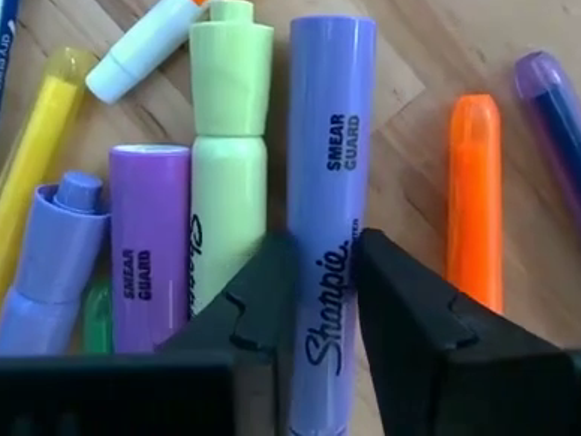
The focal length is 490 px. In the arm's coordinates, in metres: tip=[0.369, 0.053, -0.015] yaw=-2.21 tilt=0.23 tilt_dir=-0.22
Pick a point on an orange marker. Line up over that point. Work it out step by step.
Orange marker: pixel (472, 197)
Spot straight below the gripper: (330, 249)
Gap right in the image: about 0.026 m
Gap up in the image: about 0.015 m
Image right, in the arm's axes = (cos(yaw), sin(yaw)) = (cos(-2.21), sin(-2.21)) = (-0.597, -0.803)
Image up, in the arm's axes = (-sin(yaw), cos(yaw)) = (0.803, -0.597)
Move = gap right * image right + gap up * image up = 0.026 * (-0.597, -0.803) + 0.015 * (0.803, -0.597) = (-0.003, -0.030) m
New position = tip + move = (0.369, 0.053) + (-0.003, -0.030) = (0.366, 0.023) m
Length of the move = sqrt((-0.003)^2 + (-0.030)^2) = 0.030 m
Already lined up (within 0.02 m)? 0.030 >= 0.02, so no
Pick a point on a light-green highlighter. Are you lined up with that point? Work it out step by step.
Light-green highlighter: pixel (229, 152)
Spot straight below the gripper: (330, 249)
Gap right in the image: about -0.017 m
Gap up in the image: about 0.025 m
Image right, in the arm's axes = (cos(yaw), sin(yaw)) = (cos(-2.21), sin(-2.21)) = (-0.597, -0.803)
Image up, in the arm's axes = (-sin(yaw), cos(yaw)) = (0.803, -0.597)
Move = gap right * image right + gap up * image up = -0.017 * (-0.597, -0.803) + 0.025 * (0.803, -0.597) = (0.030, -0.001) m
New position = tip + move = (0.369, 0.053) + (0.030, -0.001) = (0.399, 0.052) m
Length of the move = sqrt(0.030^2 + (-0.001)^2) = 0.030 m
Lined up (within 0.02 m)? 0.030 >= 0.02, so no
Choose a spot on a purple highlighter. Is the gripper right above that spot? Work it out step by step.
Purple highlighter: pixel (330, 137)
Spot straight below the gripper: (330, 249)
Gap right in the image: about 0.000 m
Gap up in the image: about 0.027 m
Image right, in the arm's axes = (cos(yaw), sin(yaw)) = (cos(-2.21), sin(-2.21)) = (-0.597, -0.803)
Image up, in the arm's axes = (-sin(yaw), cos(yaw)) = (0.803, -0.597)
Move = gap right * image right + gap up * image up = 0.000 * (-0.597, -0.803) + 0.027 * (0.803, -0.597) = (0.022, -0.016) m
New position = tip + move = (0.369, 0.053) + (0.022, -0.016) = (0.391, 0.037) m
Length of the move = sqrt(0.022^2 + (-0.016)^2) = 0.027 m
Lined up (within 0.02 m)? 0.027 >= 0.02, so no
